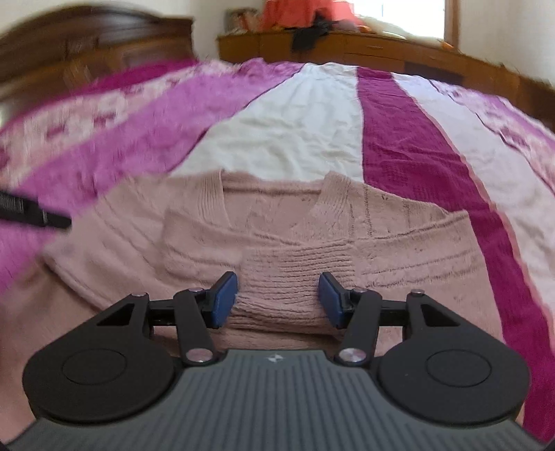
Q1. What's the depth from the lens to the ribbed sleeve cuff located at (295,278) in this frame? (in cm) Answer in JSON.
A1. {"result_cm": 14.9}

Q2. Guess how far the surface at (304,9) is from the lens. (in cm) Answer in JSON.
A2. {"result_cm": 177.1}

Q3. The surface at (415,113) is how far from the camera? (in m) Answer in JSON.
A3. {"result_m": 0.554}

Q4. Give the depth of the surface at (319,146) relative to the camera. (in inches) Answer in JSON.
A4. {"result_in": 16.1}

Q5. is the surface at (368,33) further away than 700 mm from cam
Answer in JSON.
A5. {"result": true}

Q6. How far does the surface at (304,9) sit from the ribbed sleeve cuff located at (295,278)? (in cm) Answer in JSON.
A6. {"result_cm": 250.9}

